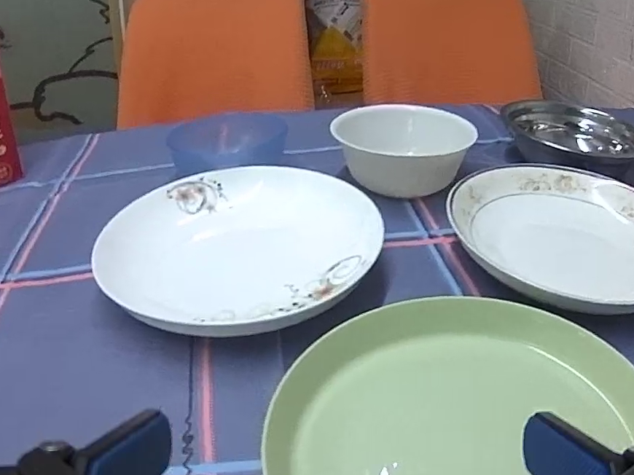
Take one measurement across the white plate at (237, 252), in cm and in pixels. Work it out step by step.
Physical span ≈ 17.6 cm
Edges: (92, 269), (384, 233)
Span in pixels = √((384 - 92)² + (269 - 233)²) = 294 px
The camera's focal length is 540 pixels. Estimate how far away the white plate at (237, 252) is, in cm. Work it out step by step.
Distance from the camera = focal length · physical span / span in pixels = 540 · 17.6 / 294 = 32.3 cm
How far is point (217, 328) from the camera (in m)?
0.258
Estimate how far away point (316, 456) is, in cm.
22.9
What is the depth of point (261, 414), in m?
0.249
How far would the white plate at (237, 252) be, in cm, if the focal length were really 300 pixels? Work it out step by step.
Distance from the camera = focal length · physical span / span in pixels = 300 · 17.6 / 294 = 18.0 cm
